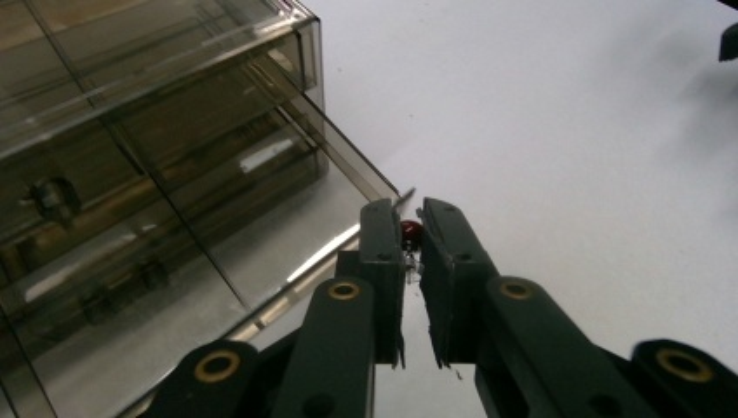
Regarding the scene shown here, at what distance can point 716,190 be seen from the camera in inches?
9.61

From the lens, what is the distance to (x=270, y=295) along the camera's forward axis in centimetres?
19.2

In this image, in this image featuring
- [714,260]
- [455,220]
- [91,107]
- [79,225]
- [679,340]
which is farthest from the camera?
[714,260]

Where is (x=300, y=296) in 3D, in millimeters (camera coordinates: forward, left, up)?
(192, 35, -44)

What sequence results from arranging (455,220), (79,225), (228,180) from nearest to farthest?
(455,220) < (79,225) < (228,180)

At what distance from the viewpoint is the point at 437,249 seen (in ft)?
0.275

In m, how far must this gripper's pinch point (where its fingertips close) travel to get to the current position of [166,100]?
0.088

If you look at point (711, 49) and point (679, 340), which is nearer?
point (679, 340)

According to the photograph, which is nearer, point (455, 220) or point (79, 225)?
point (455, 220)

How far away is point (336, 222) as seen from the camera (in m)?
0.214

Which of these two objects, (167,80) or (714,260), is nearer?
(167,80)

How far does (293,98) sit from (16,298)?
12.9 cm

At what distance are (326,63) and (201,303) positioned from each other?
0.183 metres

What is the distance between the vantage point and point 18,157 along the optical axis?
0.104 m

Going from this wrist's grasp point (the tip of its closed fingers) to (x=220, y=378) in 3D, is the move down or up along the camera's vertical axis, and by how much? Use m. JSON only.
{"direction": "down", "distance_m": 0.018}

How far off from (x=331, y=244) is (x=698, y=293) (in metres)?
0.206

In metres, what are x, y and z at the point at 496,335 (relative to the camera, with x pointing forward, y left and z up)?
(0.066, -0.022, -0.022)

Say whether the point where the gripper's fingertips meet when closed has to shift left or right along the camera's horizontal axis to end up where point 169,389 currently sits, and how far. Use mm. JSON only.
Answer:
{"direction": "left", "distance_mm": 38}

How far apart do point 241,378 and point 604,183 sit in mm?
254

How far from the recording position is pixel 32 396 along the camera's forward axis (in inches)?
6.40

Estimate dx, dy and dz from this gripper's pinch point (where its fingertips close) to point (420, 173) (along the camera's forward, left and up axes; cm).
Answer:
(12.1, -2.2, 3.0)

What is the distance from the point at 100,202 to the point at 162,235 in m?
0.038

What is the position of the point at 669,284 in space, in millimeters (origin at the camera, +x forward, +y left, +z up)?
(210, -168, -42)

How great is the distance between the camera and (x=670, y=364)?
56mm

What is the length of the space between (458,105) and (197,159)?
181 mm

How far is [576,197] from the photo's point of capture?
23.3 centimetres

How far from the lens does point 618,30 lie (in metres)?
0.319
